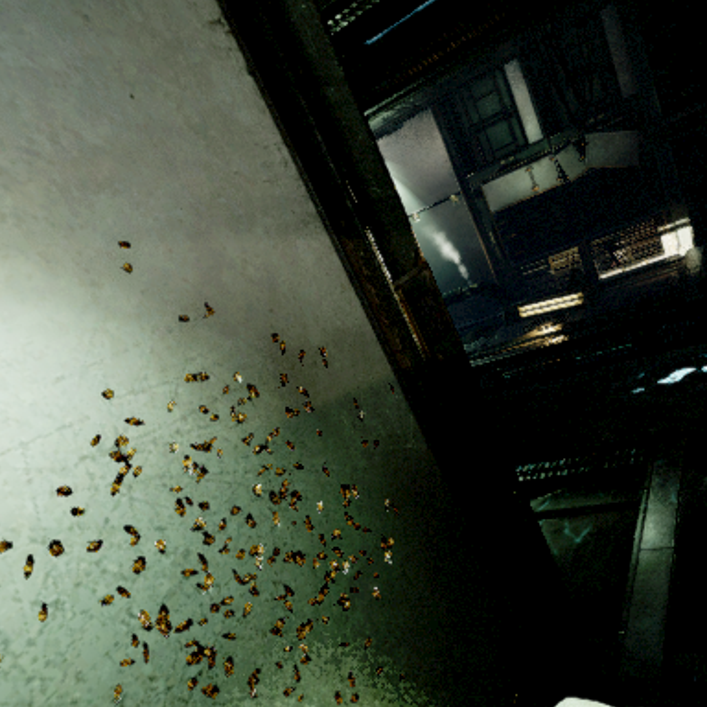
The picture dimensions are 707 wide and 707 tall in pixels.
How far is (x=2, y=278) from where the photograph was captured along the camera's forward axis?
1090 millimetres

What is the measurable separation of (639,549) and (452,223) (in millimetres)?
10060

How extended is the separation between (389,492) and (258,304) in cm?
65

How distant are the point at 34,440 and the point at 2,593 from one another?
0.24 metres

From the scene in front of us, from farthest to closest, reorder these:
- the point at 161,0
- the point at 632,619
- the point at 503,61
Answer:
the point at 503,61 → the point at 632,619 → the point at 161,0

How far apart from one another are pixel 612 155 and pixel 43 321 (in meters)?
11.7

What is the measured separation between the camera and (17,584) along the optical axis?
0.95 meters

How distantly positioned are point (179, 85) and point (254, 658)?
4.30 ft

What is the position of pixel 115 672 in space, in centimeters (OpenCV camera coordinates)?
(-41, 55, 101)

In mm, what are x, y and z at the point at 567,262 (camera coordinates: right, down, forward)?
(4500, -1847, 12092)

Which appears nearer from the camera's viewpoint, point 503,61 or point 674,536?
point 674,536

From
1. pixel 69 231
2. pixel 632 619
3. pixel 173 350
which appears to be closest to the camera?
pixel 69 231

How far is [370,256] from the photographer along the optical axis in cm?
197

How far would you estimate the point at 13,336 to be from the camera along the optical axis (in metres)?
1.07

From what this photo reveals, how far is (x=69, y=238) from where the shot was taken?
120 centimetres

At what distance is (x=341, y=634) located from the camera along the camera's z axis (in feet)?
4.65

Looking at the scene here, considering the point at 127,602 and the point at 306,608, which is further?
the point at 306,608

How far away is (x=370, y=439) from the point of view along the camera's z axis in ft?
5.64

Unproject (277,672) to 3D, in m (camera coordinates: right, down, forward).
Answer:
(-0.17, 0.71, 1.25)

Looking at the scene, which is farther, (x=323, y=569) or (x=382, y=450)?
(x=382, y=450)

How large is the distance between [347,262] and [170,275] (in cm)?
64

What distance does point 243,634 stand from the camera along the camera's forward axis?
1215mm

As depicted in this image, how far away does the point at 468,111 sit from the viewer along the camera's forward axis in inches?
475
